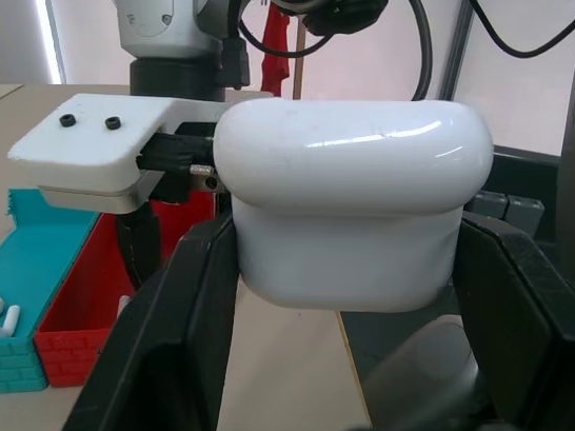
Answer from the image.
### Report the depth value at the teal tray near (x=13, y=255). Reply in plain English.
29.2 cm from the camera.

### Quick one: point (x=440, y=201) nearer the lens than point (x=170, y=76)?
Yes

### Depth estimate for point (x=95, y=124), please. Reply in plain English.
Roughly 15.8 cm.

### Determine whether point (x=572, y=290) is positioned at a distance of less than 5 cm from the camera.
No

